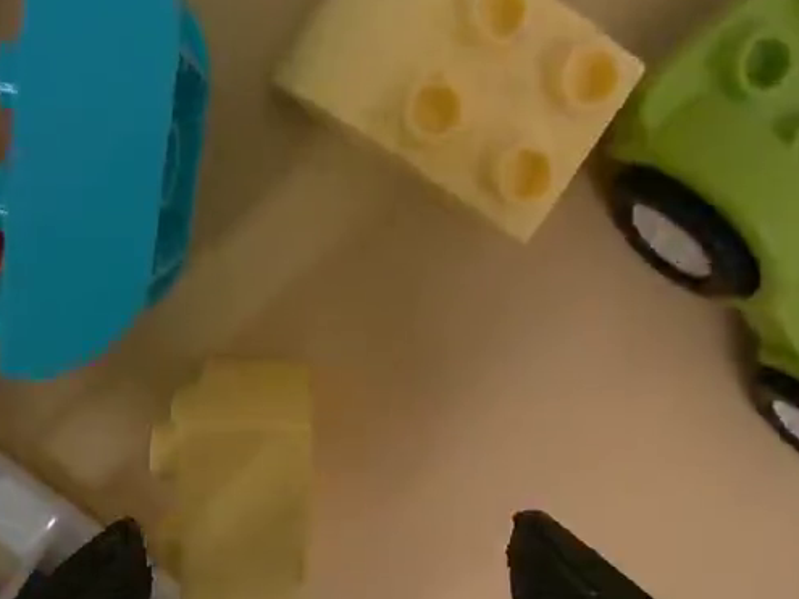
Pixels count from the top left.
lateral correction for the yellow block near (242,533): left by 1.4 cm
